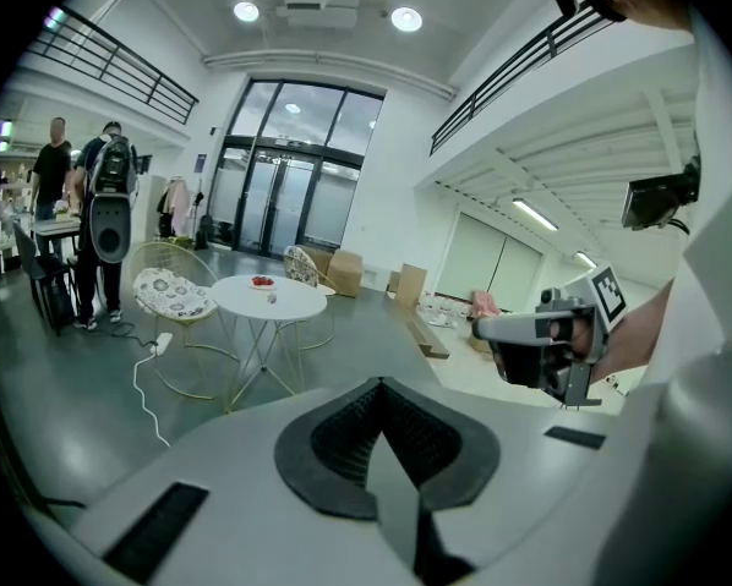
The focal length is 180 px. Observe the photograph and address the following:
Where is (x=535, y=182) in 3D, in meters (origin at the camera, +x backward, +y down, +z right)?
(-1.788, -1.575, 2.403)

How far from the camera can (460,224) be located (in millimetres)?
4050

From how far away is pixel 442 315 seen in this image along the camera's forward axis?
4156 millimetres

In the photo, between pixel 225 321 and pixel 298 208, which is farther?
pixel 298 208

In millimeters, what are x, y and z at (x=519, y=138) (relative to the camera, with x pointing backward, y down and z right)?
(-1256, -1687, 1654)

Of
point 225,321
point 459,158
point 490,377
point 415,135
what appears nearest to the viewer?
point 225,321

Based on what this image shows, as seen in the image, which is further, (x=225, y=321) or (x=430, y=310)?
(x=430, y=310)

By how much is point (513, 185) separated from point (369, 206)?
277.5 centimetres

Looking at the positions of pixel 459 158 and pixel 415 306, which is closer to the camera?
pixel 459 158

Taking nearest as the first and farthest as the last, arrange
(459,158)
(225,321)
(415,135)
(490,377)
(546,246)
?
(225,321), (459,158), (490,377), (415,135), (546,246)

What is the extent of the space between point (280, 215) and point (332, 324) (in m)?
3.267

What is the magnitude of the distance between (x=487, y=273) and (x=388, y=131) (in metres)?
4.389

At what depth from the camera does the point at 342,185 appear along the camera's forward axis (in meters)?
3.837

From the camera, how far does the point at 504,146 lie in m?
1.510

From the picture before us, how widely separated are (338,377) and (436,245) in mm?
3770

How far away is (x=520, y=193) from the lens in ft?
7.546

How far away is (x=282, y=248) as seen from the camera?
4.176m

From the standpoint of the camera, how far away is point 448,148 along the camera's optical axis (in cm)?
218.1

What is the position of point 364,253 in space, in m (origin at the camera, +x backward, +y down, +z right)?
(-4.002, -0.862, -0.044)

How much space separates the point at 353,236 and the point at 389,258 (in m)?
0.949

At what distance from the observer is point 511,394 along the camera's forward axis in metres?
1.895

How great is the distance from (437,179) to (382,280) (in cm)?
239.5

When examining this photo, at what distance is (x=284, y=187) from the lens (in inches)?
147.89
